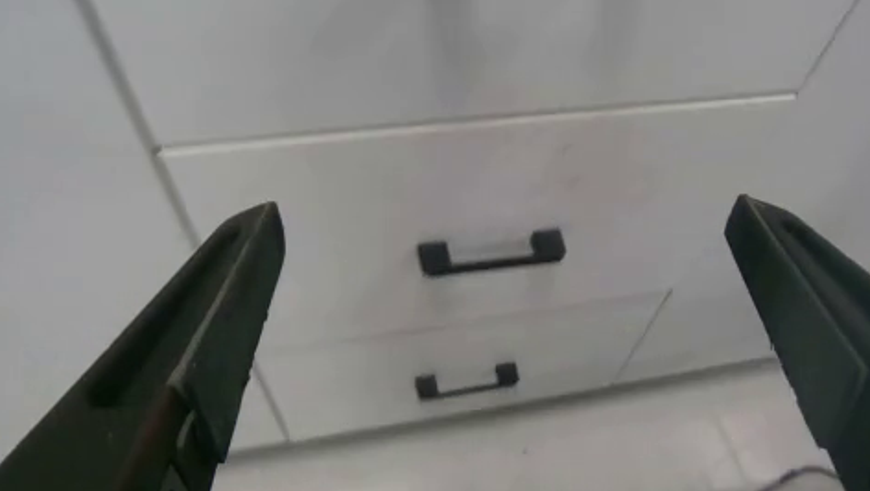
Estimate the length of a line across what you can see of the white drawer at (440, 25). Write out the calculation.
Physical size ≈ 38.3 cm
Opposite edges: (105, 25), (835, 25)
Size in pixels = 835 - 105 = 730 px
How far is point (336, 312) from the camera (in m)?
0.480
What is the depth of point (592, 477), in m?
0.778
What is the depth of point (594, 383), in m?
0.718
